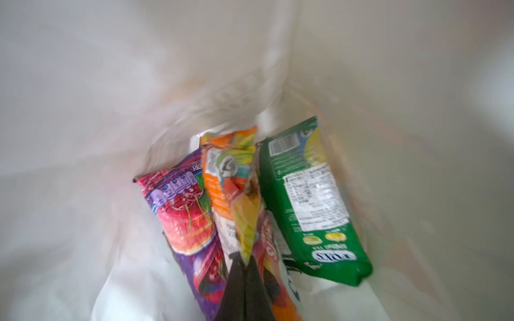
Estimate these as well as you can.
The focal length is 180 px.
Given that the green packet at pixel <311, 199> won't move, must the purple packet at pixel <181, 216> go left or right to reach it? -> right
is the green packet at pixel <311, 199> less than 100 mm across
True or false? -> true
